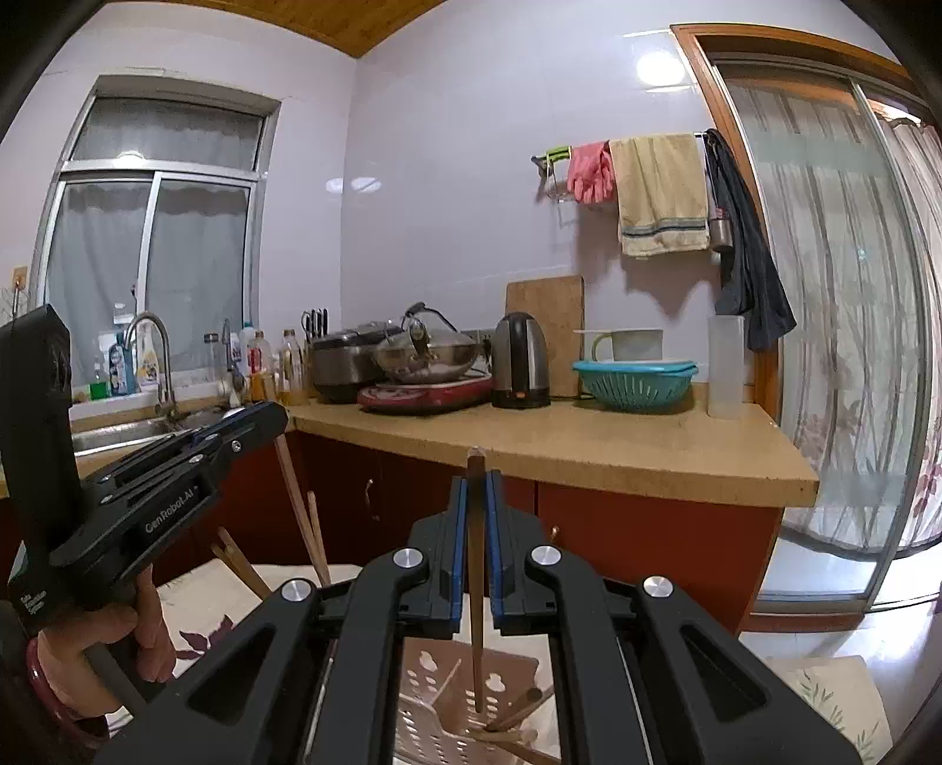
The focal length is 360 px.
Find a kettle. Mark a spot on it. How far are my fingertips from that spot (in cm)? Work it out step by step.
Where the fingertips would meet: pixel (477, 496), depth ≈ 12.9 cm
Kettle: pixel (518, 349), depth ≈ 83.2 cm
Forward = object depth - fingertip depth = 83.2 - 12.9 = 70.3 cm
Right of the fingertips ≈ 10.0 cm
Down from the fingertips ≈ -14.8 cm
Straight-line distance = √(forward² + right² + down²) = √(70.3² + 10.0² + (-14.8)²) = 72.5 cm
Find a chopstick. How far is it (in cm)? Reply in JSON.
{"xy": [240, 564], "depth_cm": 16.2}
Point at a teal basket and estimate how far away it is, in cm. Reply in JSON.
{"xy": [629, 386], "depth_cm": 71.2}
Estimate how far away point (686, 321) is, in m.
0.842
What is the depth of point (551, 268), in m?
1.046
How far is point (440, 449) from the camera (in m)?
0.612
